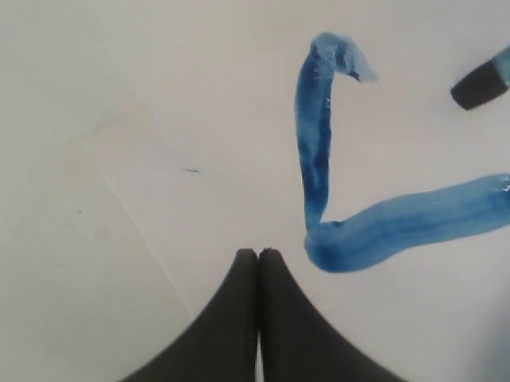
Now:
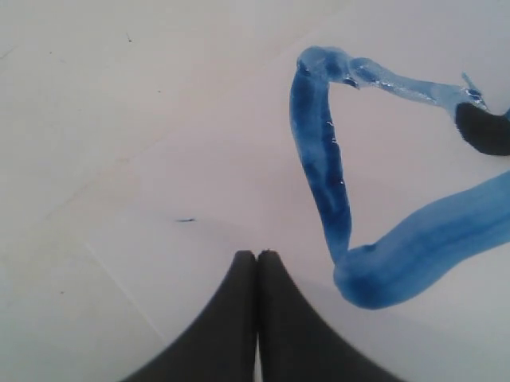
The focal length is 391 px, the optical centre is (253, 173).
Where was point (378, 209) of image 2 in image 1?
[352, 193]
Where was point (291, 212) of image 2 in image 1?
[280, 181]
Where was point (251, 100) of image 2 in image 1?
[263, 72]
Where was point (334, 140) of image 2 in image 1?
[328, 125]
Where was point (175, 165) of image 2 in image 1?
[186, 118]
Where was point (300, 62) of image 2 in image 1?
[314, 45]
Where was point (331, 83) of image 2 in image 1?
[336, 72]
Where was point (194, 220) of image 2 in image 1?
[197, 171]
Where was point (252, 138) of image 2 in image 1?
[258, 108]
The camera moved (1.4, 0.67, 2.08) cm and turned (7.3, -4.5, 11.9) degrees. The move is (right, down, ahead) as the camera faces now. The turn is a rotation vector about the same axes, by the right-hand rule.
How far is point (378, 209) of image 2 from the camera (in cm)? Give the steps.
In image 1: (352, 193)
Lens distortion: small
Corrected for the turn = (352, 193) rotated by (-7.3, 4.5, -11.9) degrees = (394, 219)
Disparity in x = 394 − 378 = 16 px
Pixels from centre = 394 − 253 = 141 px
Depth = (focal length × move right − pixels from centre × move ahead) / disparity = (391 × 1.4 − 141 × 2.08) / 16 = (547.4 − 293.28) / 16 = 254.12 / 16 = 15.9 cm
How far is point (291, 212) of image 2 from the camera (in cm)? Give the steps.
In image 1: (280, 181)
Lens distortion: small
Corrected for the turn = (280, 181) rotated by (-7.3, 4.5, -11.9) degrees = (318, 222)
Disparity in x = 318 − 291 = 27 px
Pixels from centre = 318 − 253 = 65 px
Depth = (focal length × move right − pixels from centre × move ahead) / disparity = (391 × 1.4 − 65 × 2.08) / 27 = (547.4 − 135.2) / 27 = 412.2 / 27 = 15.3 cm
